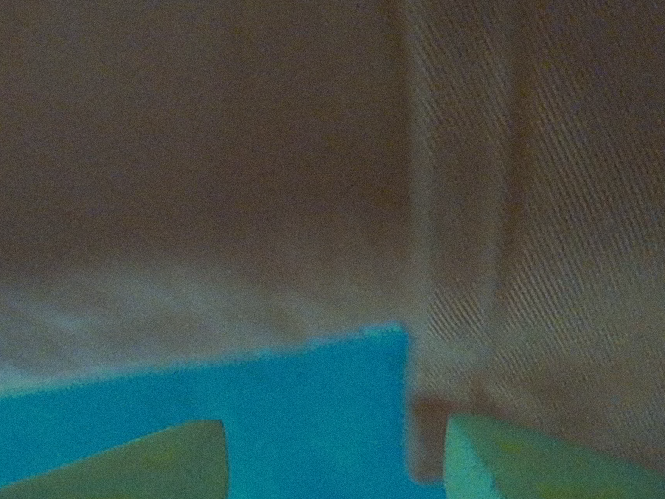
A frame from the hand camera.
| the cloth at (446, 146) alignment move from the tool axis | right 0.027m, then up 0.024m |
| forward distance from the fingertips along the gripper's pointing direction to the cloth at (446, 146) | 0.071m |
